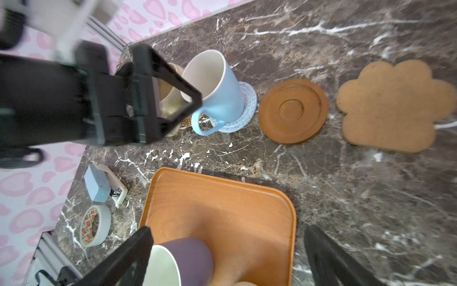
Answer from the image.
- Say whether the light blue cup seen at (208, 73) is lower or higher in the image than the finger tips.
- Higher
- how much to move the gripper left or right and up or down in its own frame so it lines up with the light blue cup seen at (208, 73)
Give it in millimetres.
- 29 mm left / 64 mm up
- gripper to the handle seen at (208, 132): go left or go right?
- Left
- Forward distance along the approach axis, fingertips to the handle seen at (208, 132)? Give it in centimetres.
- 18.6 cm
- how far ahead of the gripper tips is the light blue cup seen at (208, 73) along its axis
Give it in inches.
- 9.5 in
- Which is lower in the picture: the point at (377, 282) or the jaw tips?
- The point at (377, 282)
